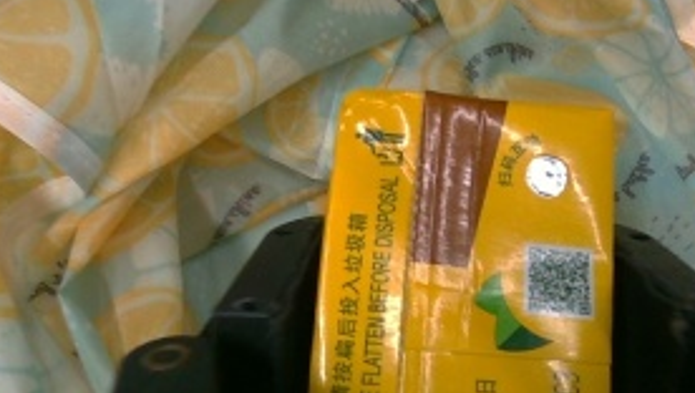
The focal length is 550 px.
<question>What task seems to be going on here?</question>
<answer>Gripping or picking up a carton</answer>
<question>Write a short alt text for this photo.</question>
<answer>A yellow drink carton sits between black gripper jaws above a cloth printed with lemon slices.</answer>
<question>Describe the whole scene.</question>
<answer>A yellow carton with a brown strip, a QR code and printed text in Chinese and English is between two black gripper fingers. Behind it is a crumpled pale blue-green cloth printed with yellow citrus slices, flowers and dark lettering.</answer>
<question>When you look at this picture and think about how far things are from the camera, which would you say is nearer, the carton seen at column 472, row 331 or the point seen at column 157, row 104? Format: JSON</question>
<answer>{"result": "carton"}</answer>
